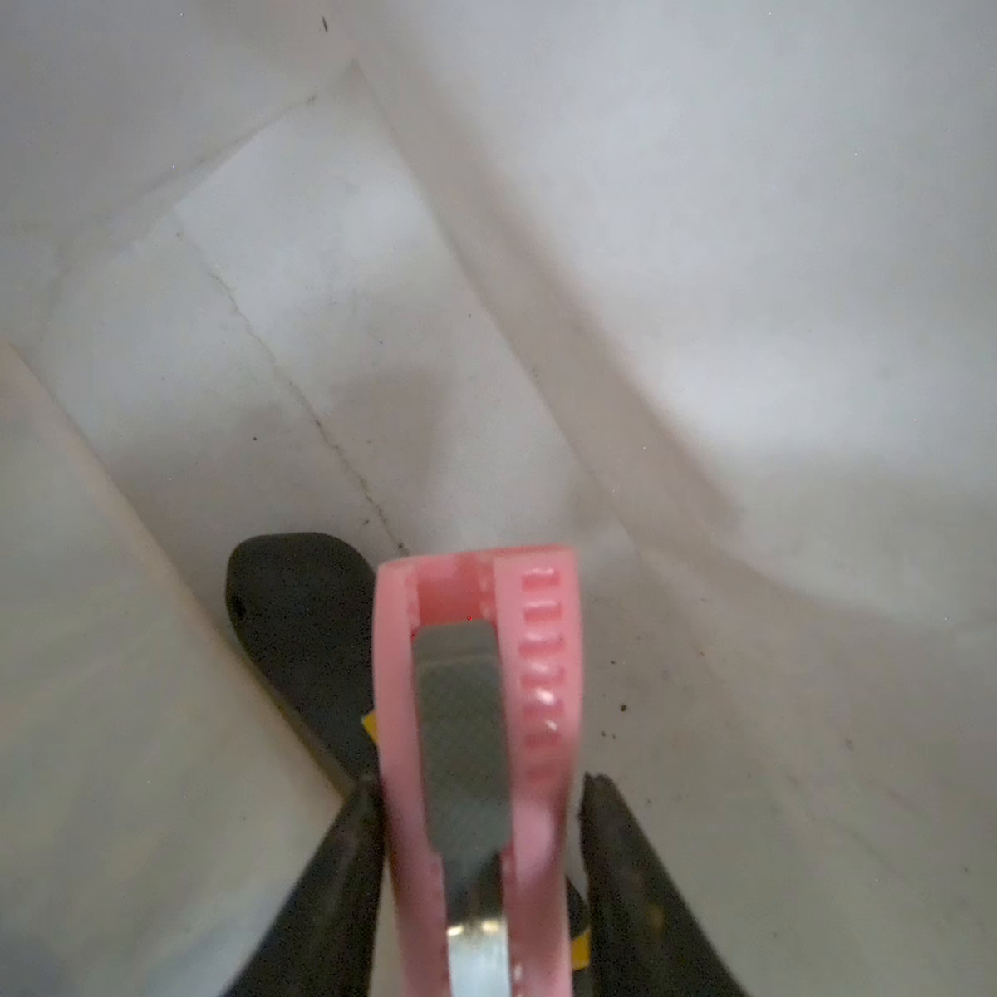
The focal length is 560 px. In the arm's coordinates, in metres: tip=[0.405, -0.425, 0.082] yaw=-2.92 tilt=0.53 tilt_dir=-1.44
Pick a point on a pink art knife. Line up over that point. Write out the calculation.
Pink art knife: pixel (544, 637)
Going straight down, the gripper lands at: (475, 804)
Gap right in the picture ≈ 0.010 m
Gap up in the picture ≈ 0.027 m
Picture right, in the arm's axes = (cos(yaw), sin(yaw)) = (cos(-2.92), sin(-2.92)) = (-0.976, -0.220)
Picture up, in the arm's axes = (-sin(yaw), cos(yaw)) = (0.220, -0.976)
Move = gap right · picture right + gap up · picture up = 0.010 · (-0.976, -0.220) + 0.027 · (0.220, -0.976) = (-0.004, -0.029) m
Goal = tip + move = (0.405, -0.425) + (-0.004, -0.029) = (0.401, -0.454) m
Distance to move = √((-0.004)² + (-0.029)²) = 0.029 m
Lined up before the move (within 0.02 m)? 0.029 ≥ 0.02, so no
